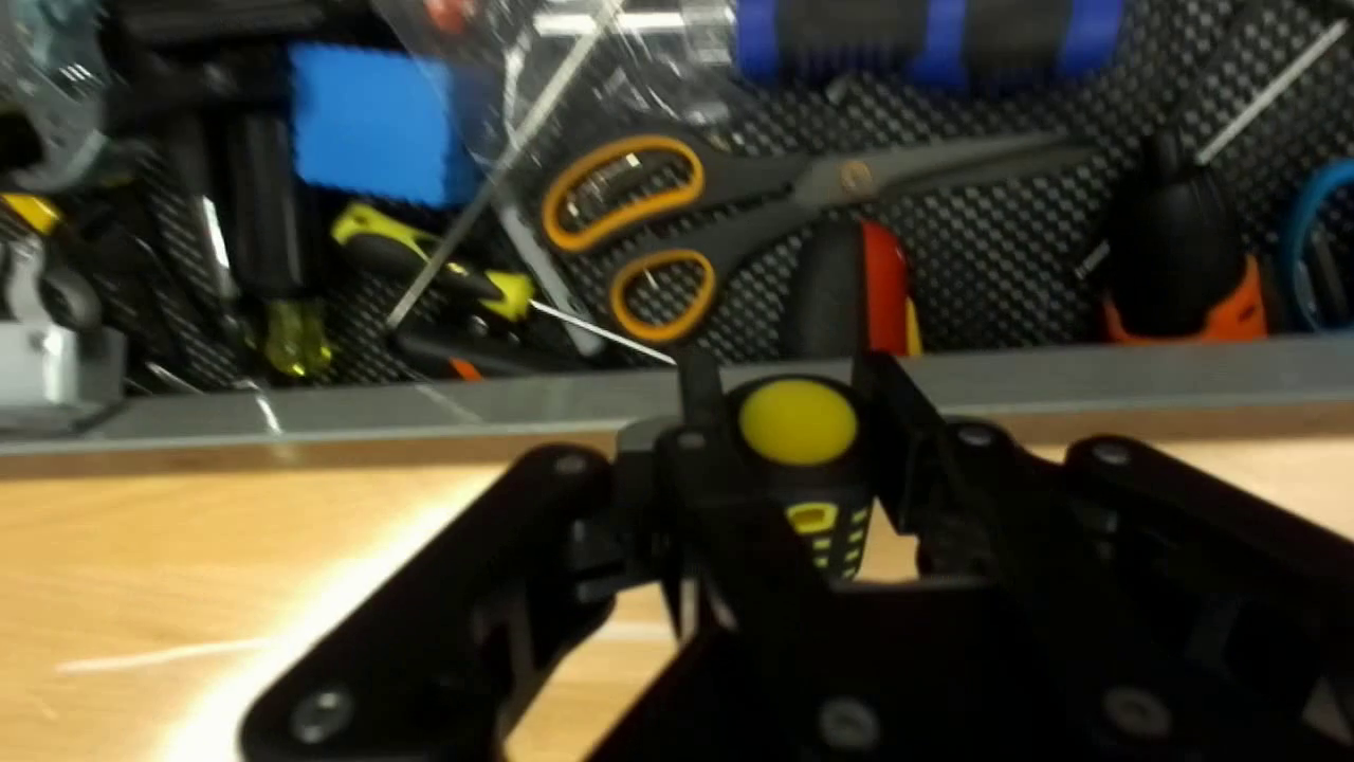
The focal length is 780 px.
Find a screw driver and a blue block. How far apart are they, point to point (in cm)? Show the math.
Screw driver: at (801, 451), depth ≈ 14.1 cm
Blue block: at (369, 124), depth ≈ 30.0 cm
Difference in the image plane ≈ 18.2 cm
Depth difference = 30.0 - 14.1 = 15.9 cm
Total distance = √(difference in the image plane² + depth difference²) = √(18.2² + 15.9²) = 24.2 cm
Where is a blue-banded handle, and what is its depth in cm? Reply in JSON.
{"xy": [932, 42], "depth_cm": 26.9}
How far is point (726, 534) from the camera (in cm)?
9.5
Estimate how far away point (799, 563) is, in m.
0.089
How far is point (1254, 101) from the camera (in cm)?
29.2
